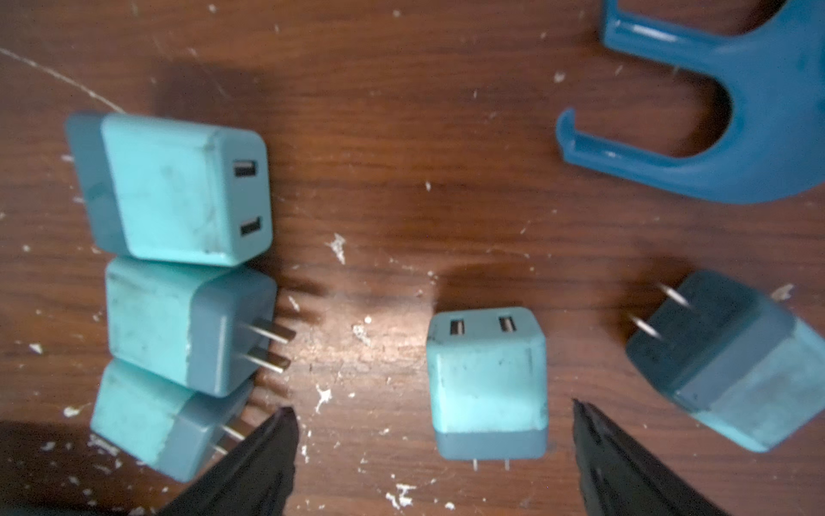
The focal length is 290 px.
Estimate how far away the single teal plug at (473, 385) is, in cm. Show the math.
Physical size ≈ 3.8 cm
Edges: (429, 389), (547, 381)
Size in pixels = sqrt((547 - 429)^2 + (389 - 381)^2) = 118 px
Distance from the camera = focal length * physical size / size in pixels = 290 * 3.8 / 118 = 9.3 cm
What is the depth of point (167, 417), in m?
0.112
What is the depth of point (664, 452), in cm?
13.1
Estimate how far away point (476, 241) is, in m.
0.111
